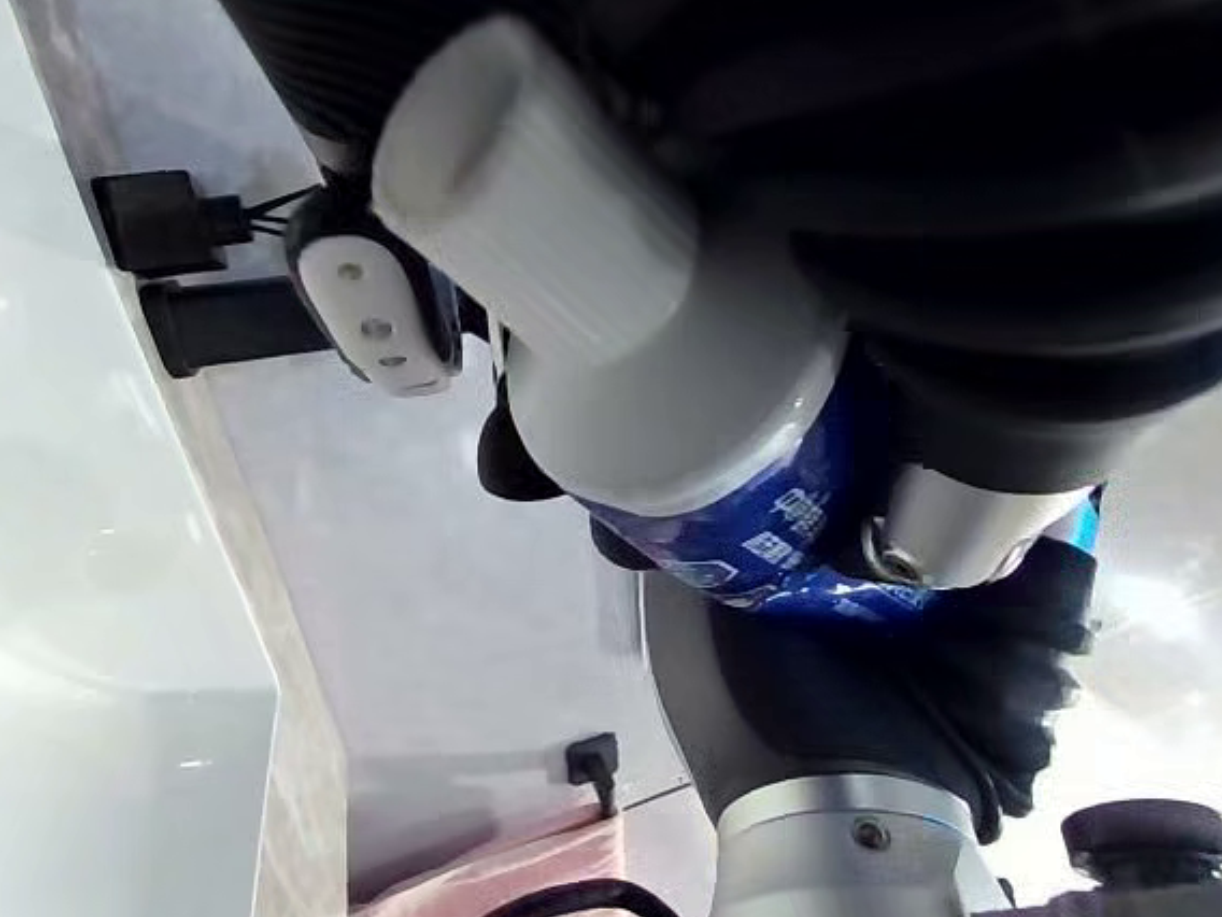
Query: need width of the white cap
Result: 1.8 cm
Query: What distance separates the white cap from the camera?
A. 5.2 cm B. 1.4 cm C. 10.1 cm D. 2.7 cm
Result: A
